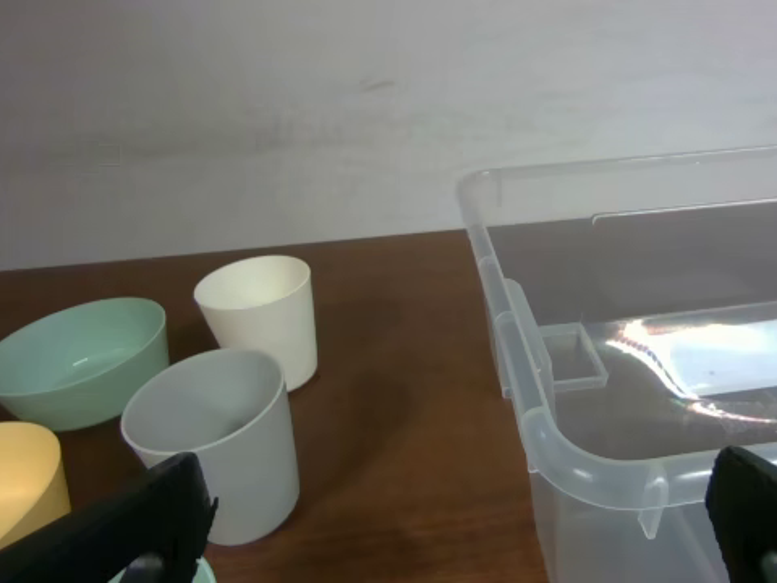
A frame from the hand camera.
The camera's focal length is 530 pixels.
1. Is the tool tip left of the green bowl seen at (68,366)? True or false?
false
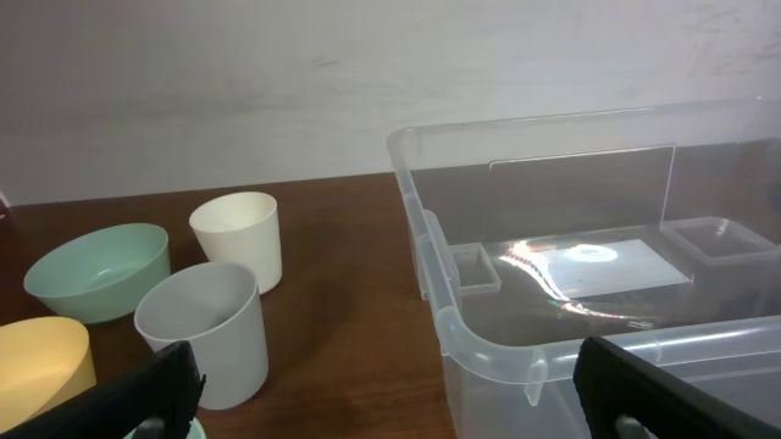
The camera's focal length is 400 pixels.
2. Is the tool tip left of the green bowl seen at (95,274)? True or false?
false
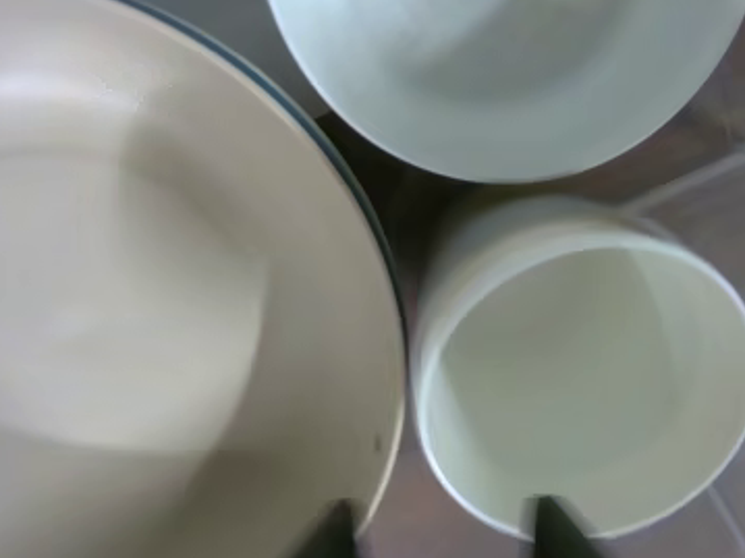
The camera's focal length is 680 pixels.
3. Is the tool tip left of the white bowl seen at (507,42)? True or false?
true
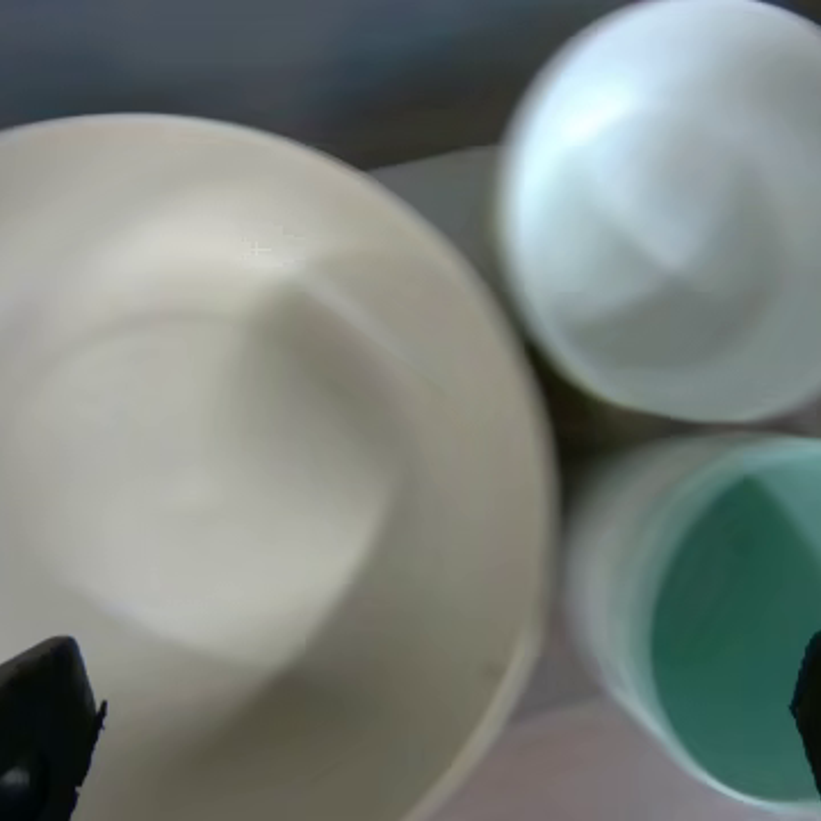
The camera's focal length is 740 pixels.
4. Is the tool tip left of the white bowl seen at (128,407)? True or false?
false
